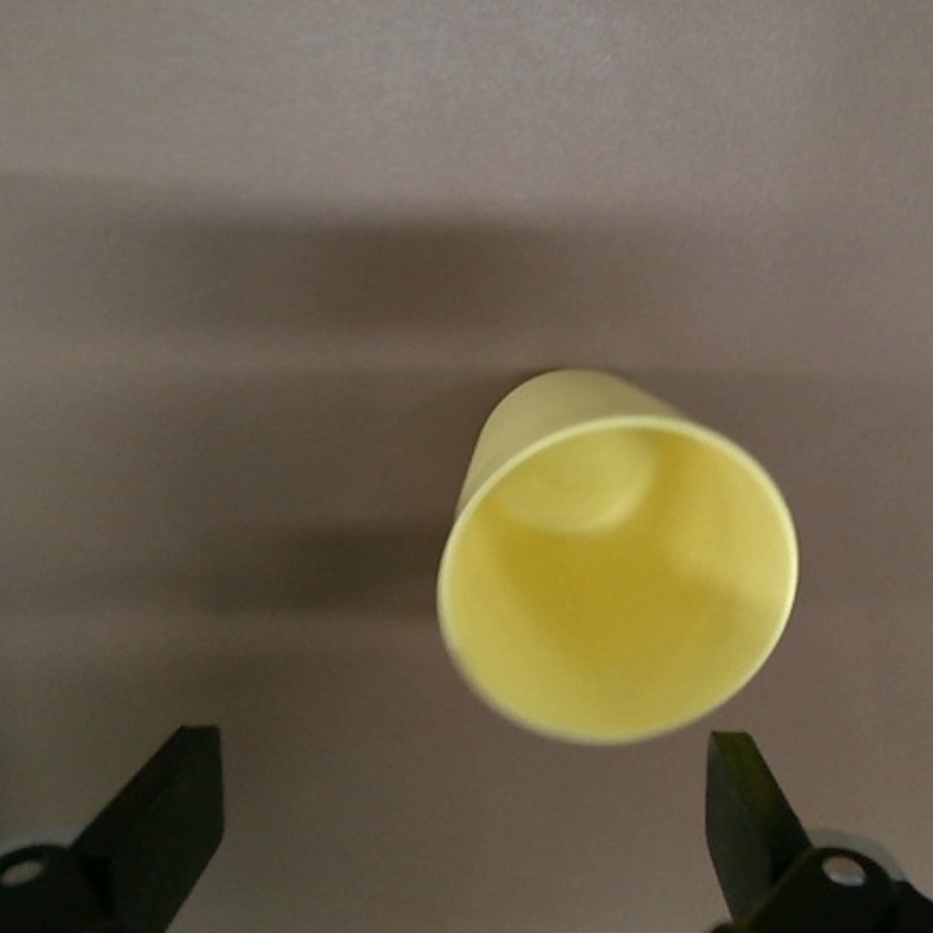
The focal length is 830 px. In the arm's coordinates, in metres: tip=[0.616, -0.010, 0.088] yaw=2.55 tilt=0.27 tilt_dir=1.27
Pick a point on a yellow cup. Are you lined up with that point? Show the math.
Yellow cup: pixel (621, 566)
Going straight down, the gripper lands at: (466, 674)
Offset right in the picture ~ 0.046 m
Offset up in the picture ~ -0.006 m (as if seen from straight overhead; perspective puts the point's pixel above the landing spot)
Picture right, in the arm's axes = (cos(yaw), sin(yaw)) = (cos(2.55), sin(2.55)) = (-0.830, 0.558)
Picture up, in the arm's axes = (-sin(yaw), cos(yaw)) = (-0.558, -0.830)
Move = offset right * picture right + offset up * picture up = 0.046 * (-0.830, 0.558) + (-0.006) * (-0.558, -0.830) = (-0.035, 0.031) m
Target = tip + move = (0.616, -0.010) + (-0.035, 0.031) = (0.581, 0.021) m
Length of the move = sqrt((-0.035)**2 + 0.031**2) = 0.047 m
Lined up (within 0.02 m)? 0.047 >= 0.02, so no
